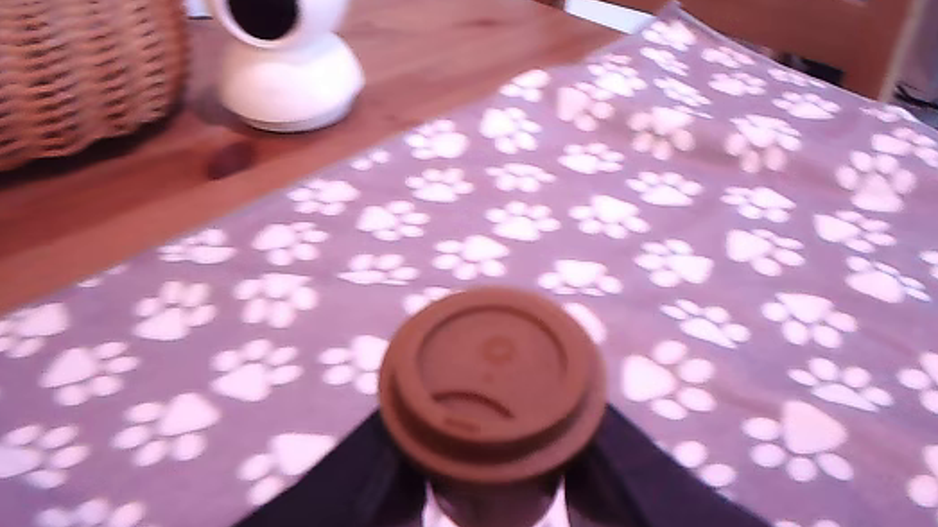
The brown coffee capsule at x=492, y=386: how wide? About 3.0 cm.
